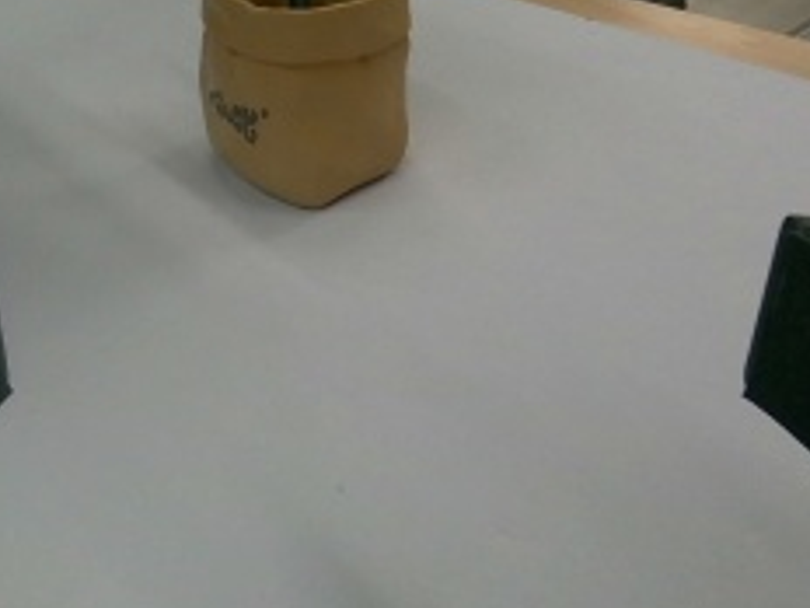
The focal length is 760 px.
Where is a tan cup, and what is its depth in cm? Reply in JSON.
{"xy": [302, 64], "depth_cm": 24.9}
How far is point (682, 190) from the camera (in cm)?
28.6
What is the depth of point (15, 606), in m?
0.169
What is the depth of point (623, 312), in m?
0.234
